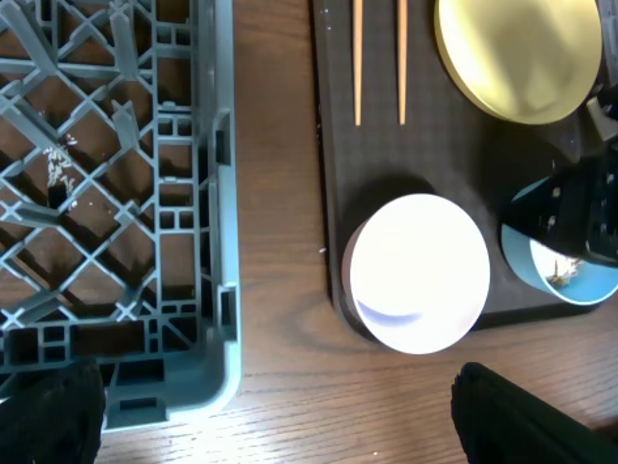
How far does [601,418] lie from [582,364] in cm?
6.1

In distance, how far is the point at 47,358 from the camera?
268 mm

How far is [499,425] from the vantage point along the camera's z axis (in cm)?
7.9

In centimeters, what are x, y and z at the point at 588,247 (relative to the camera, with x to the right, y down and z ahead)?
(17.7, 1.0, 28.0)

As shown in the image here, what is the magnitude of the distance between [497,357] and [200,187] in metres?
0.309

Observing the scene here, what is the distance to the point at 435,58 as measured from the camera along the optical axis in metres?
0.388

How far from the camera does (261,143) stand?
13.17 inches

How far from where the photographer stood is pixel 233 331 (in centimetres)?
23.0

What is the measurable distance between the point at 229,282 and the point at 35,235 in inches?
5.88

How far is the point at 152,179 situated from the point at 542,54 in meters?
0.388

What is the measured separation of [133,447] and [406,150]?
12.55 inches

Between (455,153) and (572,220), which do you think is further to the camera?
(455,153)

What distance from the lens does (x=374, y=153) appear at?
0.365 m

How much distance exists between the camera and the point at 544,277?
37.6 centimetres

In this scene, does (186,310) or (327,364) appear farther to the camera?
(327,364)

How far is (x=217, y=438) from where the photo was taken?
12.48 inches

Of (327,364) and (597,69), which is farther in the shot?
(597,69)

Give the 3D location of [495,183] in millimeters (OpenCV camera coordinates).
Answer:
(172, -45, 405)

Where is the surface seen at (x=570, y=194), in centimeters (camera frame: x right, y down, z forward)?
(17.9, -2.6, 30.2)

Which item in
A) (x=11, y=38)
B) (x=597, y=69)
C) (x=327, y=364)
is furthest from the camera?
(x=597, y=69)

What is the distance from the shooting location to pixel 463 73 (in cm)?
39.2

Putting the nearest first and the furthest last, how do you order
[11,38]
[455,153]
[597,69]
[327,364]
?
[11,38] < [327,364] < [455,153] < [597,69]

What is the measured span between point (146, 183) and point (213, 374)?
0.480ft
